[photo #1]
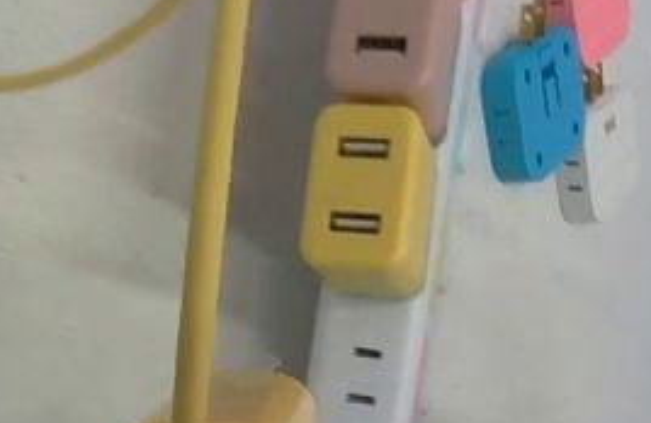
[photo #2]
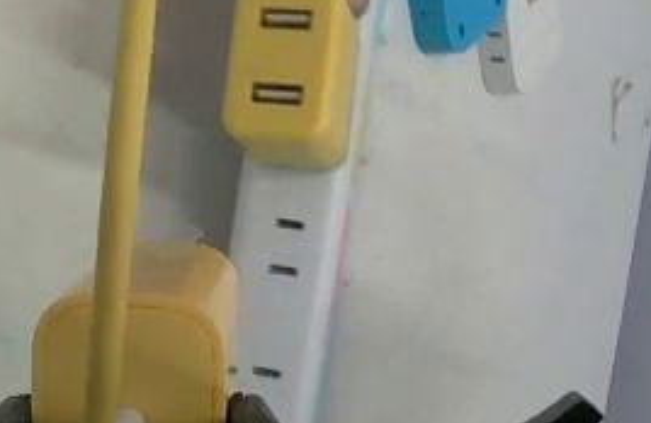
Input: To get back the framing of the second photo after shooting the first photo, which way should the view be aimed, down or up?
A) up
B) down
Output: B) down
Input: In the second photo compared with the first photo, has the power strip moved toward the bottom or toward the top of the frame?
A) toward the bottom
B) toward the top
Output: B) toward the top
